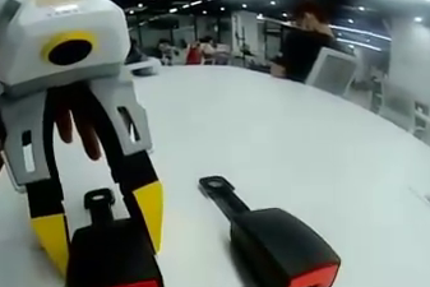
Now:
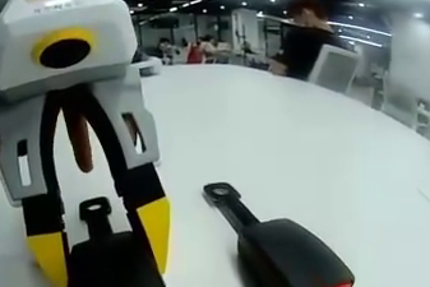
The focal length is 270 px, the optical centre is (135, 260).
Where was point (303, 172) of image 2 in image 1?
[295, 168]
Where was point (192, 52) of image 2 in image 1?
[191, 54]
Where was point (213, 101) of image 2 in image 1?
[211, 101]
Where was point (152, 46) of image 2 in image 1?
[151, 46]
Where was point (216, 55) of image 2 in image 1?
[215, 56]
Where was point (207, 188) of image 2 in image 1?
[202, 180]
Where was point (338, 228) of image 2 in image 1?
[328, 220]
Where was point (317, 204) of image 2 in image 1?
[307, 198]
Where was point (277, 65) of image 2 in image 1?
[276, 67]
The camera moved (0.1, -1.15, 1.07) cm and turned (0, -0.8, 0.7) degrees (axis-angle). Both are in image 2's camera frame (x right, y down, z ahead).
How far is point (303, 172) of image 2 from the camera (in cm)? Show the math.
Same point in image 1: (295, 168)
Lens distortion: too large to triangulate
Depth ≈ 25.9 cm
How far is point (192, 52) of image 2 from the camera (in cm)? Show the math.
Same point in image 1: (191, 54)
Lens distortion: too large to triangulate
Depth ≈ 381.9 cm
